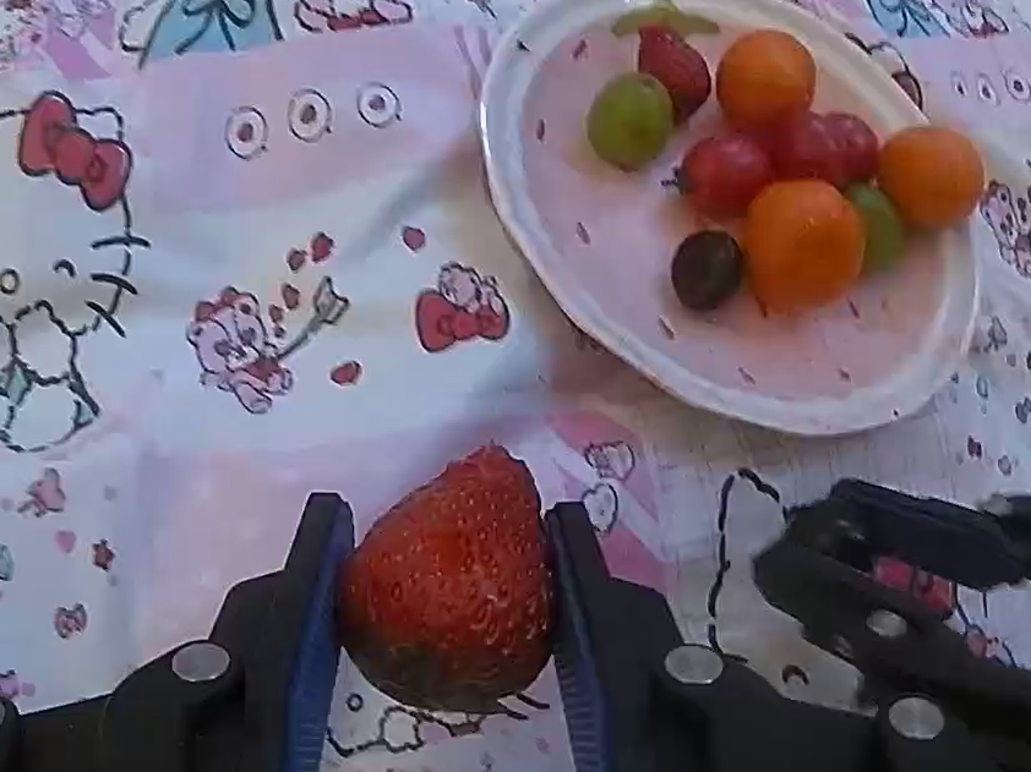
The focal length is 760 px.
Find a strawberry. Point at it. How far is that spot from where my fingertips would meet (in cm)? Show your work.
Where the fingertips would meet: at (441, 526), depth ≈ 13.1 cm
Strawberry: at (447, 601), depth ≈ 9.3 cm
Ahead = object depth − fingertip depth = 9.3 − 13.1 = -3.8 cm
Right of the fingertips ≈ 0.1 cm
Down from the fingertips ≈ 0.0 cm
Straight-line distance = √(ahead² + right² + down²) = √((-3.8)² + 0.1² + 0.0²) = 3.8 cm
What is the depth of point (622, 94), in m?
0.24
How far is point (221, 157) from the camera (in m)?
0.23
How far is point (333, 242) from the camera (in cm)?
23.0
